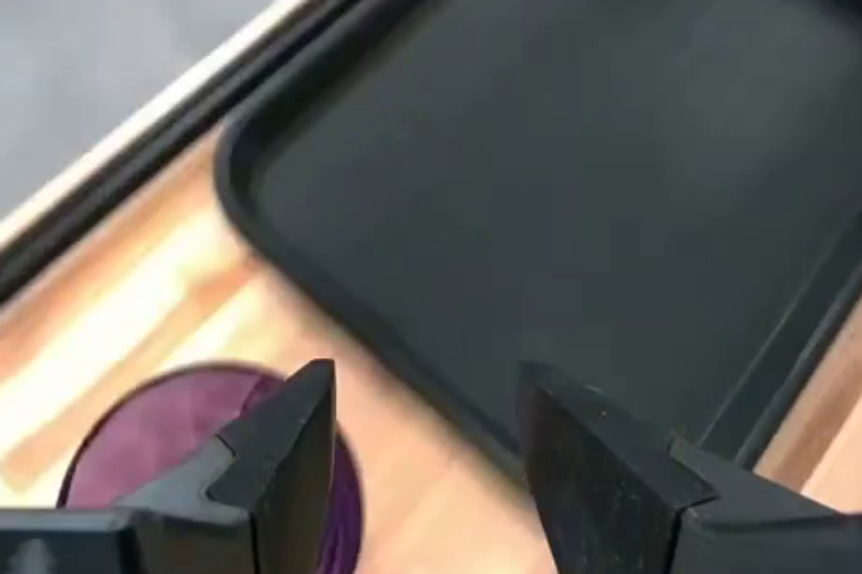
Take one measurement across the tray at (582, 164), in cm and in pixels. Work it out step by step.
Actual span ~ 36.0 cm
Edges: (353, 10), (843, 317)
Span in pixels = sqrt((843 - 353)**2 + (317 - 10)**2) = 578 px
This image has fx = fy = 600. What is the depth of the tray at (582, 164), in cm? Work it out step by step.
Distance = focal length * actual span / span in pixels = 600 * 36.0 / 578 = 37.4 cm
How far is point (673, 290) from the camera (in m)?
0.366
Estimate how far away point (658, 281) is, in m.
0.367
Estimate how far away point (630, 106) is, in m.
0.410
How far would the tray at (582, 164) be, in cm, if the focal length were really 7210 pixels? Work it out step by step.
Distance = focal length * actual span / span in pixels = 7210 * 36.0 / 578 = 449.1 cm
